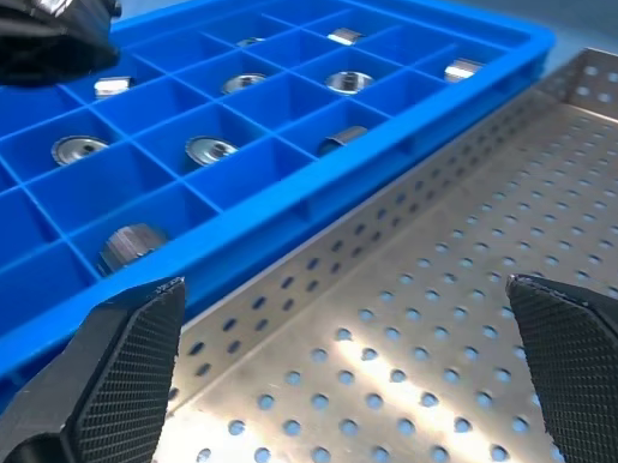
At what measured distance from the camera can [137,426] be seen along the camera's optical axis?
0.07m

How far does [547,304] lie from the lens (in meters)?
0.09

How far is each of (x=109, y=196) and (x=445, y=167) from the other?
185 mm

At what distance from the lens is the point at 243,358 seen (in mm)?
205

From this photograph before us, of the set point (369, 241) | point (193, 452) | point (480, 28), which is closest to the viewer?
point (193, 452)

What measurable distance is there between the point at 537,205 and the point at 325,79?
0.526ft

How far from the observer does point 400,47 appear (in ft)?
1.22

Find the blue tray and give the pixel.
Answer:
(277,178)

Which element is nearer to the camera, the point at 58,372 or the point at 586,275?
the point at 58,372

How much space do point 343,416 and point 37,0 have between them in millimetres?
185

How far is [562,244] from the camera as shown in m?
0.26

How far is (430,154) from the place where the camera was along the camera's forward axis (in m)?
0.26

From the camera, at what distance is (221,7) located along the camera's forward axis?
0.36 meters

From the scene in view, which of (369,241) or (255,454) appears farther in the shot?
(369,241)

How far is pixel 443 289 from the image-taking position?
23.5 cm

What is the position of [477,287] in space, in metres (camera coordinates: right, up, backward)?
(0.083, -0.028, -0.236)

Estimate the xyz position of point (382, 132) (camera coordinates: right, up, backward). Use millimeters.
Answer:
(35, 48, -230)

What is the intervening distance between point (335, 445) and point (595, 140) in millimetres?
278
